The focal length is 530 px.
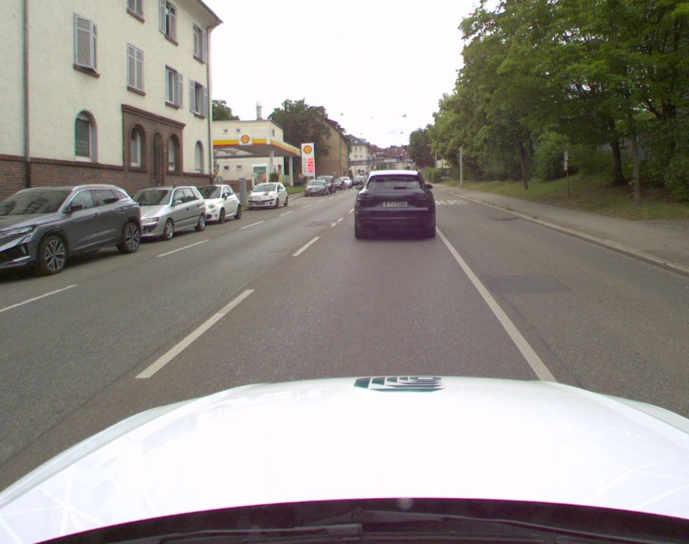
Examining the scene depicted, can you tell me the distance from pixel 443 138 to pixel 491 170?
8.90m

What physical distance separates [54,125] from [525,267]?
49.9 feet

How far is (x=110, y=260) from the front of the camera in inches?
470

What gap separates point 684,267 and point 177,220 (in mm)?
12900

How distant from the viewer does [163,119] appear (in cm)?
2398

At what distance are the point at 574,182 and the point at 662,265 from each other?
66.9 feet

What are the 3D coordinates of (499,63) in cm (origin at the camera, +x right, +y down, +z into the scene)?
(625, -821, 1993)

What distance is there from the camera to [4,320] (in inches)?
274

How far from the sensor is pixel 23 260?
976 centimetres

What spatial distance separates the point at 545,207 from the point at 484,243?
32.3 feet

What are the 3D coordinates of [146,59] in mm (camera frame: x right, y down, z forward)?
(-8441, -8989, 22480)

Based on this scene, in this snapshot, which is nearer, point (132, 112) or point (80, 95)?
point (80, 95)

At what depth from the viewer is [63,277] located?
9.98m

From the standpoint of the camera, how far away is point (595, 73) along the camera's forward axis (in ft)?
48.5

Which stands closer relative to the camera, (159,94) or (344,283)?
(344,283)

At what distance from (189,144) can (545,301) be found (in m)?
24.4

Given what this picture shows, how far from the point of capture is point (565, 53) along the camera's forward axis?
16.1 meters

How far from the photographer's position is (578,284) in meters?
7.19

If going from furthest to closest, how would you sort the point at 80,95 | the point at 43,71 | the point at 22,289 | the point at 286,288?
the point at 80,95, the point at 43,71, the point at 22,289, the point at 286,288

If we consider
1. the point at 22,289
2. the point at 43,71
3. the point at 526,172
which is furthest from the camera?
the point at 526,172

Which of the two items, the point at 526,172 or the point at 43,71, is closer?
the point at 43,71

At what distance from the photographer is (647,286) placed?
692cm

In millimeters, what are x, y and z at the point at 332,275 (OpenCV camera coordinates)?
(-146, 28, 8355)
